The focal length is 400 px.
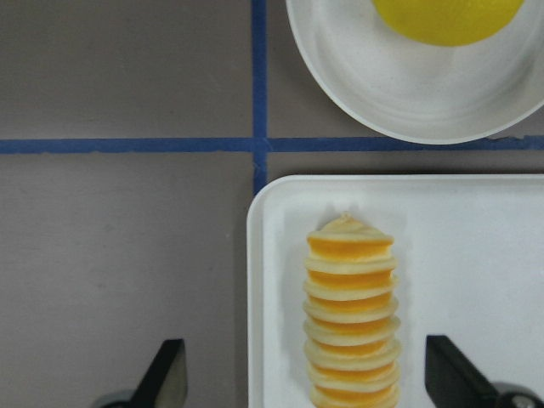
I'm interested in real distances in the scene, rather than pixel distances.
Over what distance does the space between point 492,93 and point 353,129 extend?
94mm

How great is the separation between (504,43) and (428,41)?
0.073m

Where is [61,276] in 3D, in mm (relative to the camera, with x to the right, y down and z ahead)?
(-159, 54, 296)

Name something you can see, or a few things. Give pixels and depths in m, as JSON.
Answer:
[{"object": "white tray", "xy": [476, 256], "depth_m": 0.291}, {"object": "bread", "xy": [350, 315], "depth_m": 0.254}]

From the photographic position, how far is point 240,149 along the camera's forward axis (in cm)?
27.7

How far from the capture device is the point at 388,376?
0.878 feet

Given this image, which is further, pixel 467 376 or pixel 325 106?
pixel 325 106

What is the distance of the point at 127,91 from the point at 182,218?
95mm

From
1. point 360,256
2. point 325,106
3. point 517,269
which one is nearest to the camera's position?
point 360,256

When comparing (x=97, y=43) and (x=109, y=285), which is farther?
(x=109, y=285)

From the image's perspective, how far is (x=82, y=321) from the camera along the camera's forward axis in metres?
0.303

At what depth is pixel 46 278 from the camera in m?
0.296

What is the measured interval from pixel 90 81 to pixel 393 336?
0.885 feet

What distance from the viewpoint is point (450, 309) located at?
0.981 feet

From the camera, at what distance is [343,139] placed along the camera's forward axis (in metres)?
0.276

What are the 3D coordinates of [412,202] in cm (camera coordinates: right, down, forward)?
(9.9, -0.1, 28.3)

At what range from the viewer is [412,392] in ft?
1.025

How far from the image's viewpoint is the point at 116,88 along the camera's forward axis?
0.883 feet
